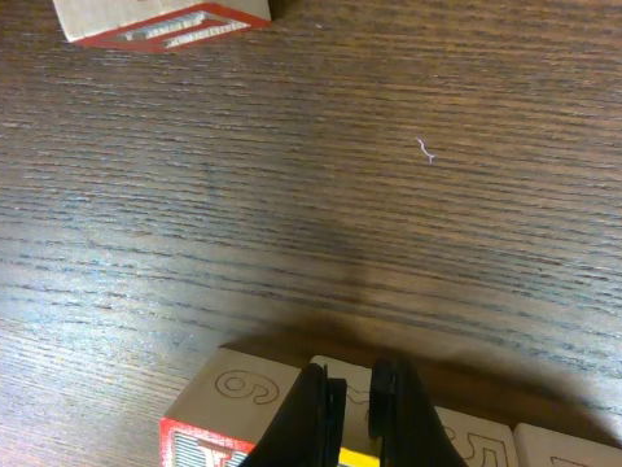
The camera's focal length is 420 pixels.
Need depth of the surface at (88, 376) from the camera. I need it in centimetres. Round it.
About 15 cm.
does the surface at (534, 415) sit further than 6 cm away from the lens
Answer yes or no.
Yes.
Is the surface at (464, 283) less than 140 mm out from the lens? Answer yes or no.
Yes.
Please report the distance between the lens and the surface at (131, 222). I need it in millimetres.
About 126 mm.
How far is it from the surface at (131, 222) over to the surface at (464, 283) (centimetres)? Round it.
About 10 cm.
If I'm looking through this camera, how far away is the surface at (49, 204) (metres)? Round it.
About 0.13 m.
